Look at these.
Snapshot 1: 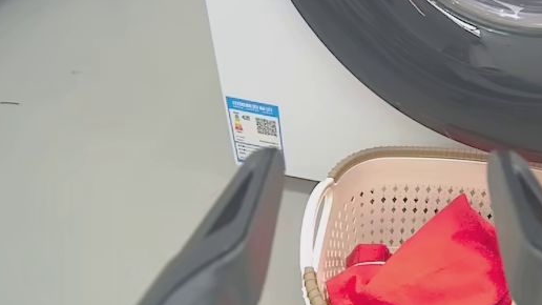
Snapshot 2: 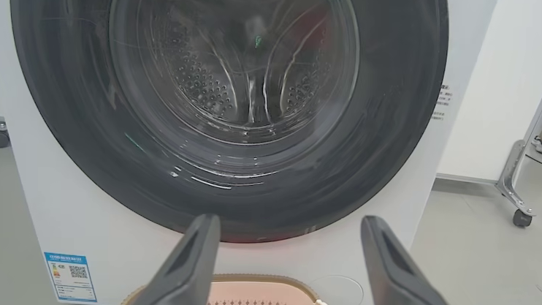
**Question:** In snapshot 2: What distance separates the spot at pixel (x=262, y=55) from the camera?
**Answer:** I'd estimate 457 millimetres.

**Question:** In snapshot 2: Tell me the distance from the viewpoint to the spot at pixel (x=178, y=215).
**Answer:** Looks like 470 millimetres.

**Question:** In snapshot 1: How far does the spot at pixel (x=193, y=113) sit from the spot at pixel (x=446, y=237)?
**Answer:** Estimated: 380 millimetres.

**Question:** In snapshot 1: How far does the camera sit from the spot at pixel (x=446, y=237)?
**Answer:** It's about 421 millimetres away.

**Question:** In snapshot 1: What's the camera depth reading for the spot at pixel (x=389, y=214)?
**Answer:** Roughly 489 millimetres from the viewpoint.

